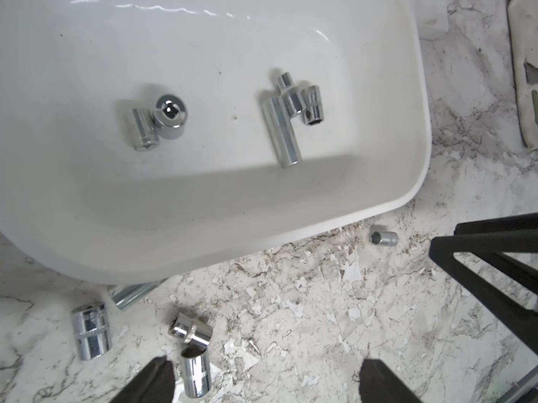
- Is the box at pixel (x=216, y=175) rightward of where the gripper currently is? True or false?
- False
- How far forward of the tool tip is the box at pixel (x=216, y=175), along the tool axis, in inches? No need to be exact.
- Roughly 5 inches ahead of the tips.
